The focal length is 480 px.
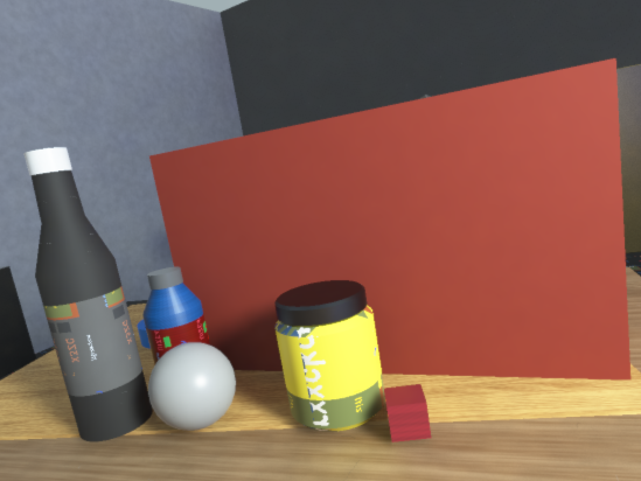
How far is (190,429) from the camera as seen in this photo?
0.354 metres

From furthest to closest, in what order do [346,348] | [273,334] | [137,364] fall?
[273,334] > [137,364] > [346,348]

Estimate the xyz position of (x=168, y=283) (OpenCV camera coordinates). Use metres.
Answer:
(-0.135, 0.038, 0.424)

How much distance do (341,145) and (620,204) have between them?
0.200 metres

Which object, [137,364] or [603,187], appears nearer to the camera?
[603,187]

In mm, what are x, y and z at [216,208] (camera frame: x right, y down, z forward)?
(-96, -30, 442)

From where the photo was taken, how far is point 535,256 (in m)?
0.353

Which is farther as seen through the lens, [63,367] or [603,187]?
[63,367]

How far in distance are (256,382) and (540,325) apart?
0.245 meters

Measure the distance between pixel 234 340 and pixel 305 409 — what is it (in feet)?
0.495

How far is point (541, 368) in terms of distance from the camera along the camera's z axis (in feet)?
1.206

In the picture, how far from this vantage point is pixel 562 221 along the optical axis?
13.45 inches

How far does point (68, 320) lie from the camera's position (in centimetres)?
36.0

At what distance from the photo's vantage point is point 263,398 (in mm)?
405

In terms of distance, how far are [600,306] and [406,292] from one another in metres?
0.136

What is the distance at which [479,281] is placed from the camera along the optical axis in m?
0.371

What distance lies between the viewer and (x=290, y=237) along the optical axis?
1.382 feet
